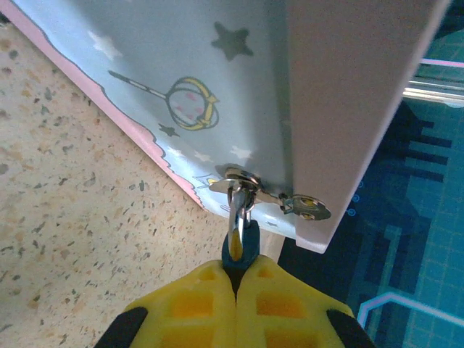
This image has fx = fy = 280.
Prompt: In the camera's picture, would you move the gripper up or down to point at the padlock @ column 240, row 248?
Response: Up

